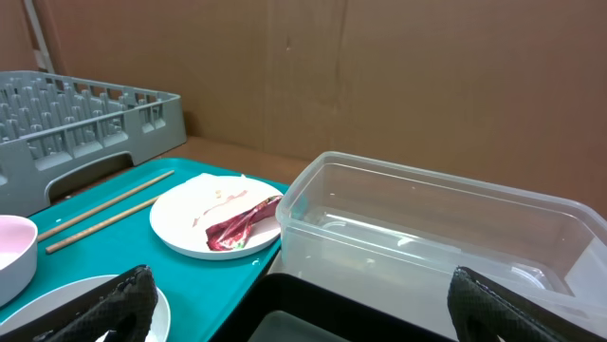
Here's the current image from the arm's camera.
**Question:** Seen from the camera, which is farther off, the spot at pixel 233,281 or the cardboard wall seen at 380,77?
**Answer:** When the spot at pixel 233,281 and the cardboard wall seen at 380,77 are compared by camera distance, the farther is the cardboard wall seen at 380,77.

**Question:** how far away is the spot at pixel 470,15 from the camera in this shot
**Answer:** By my estimate, the spot at pixel 470,15 is 46.2 centimeters from the camera.

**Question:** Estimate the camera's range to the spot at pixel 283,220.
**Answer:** Seen from the camera, the spot at pixel 283,220 lies at a depth of 27.3 centimeters.

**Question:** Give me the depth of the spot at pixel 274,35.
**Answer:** The image puts the spot at pixel 274,35 at a depth of 57.7 centimeters.

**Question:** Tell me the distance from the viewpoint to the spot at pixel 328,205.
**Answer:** By my estimate, the spot at pixel 328,205 is 44.2 centimeters from the camera.

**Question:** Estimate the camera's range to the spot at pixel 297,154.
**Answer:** The distance between the lens and the spot at pixel 297,154 is 66.2 centimeters.

